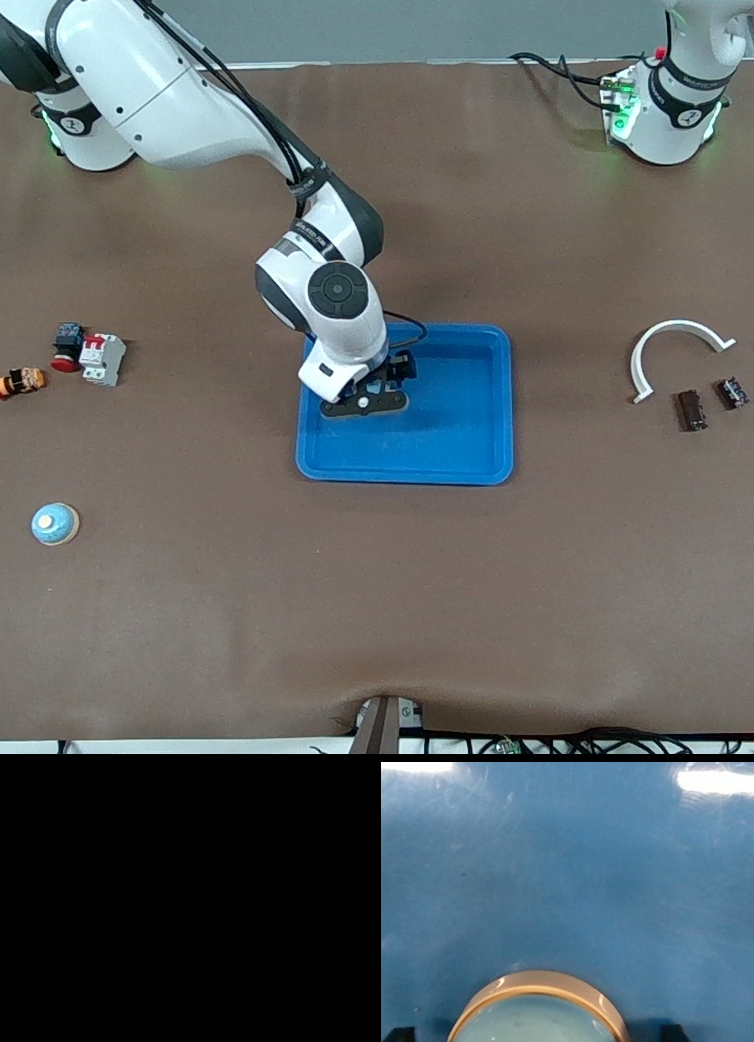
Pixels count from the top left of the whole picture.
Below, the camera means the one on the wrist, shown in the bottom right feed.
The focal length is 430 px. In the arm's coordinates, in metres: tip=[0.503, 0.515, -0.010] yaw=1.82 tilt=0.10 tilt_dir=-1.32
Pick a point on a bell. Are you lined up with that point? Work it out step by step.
Bell: pixel (542, 1027)
Where the gripper would land: (537, 1034)
Gap right in the image: about 0.008 m
Gap up in the image: about 0.022 m
Image right, in the arm's axes = (cos(yaw), sin(yaw)) = (cos(1.82), sin(1.82)) = (-0.247, 0.969)
Image up, in the arm's axes = (-sin(yaw), cos(yaw)) = (-0.969, -0.247)
Move = gap right * image right + gap up * image up = 0.008 * (-0.247, 0.969) + 0.022 * (-0.969, -0.247) = (-0.023, 0.002) m
Goal = tip + move = (0.503, 0.515) + (-0.023, 0.002) = (0.480, 0.517) m
Distance to move = sqrt((-0.023)^2 + 0.002^2) = 0.023 m
Lined up (within 0.02 m)? 0.023 >= 0.02, so no
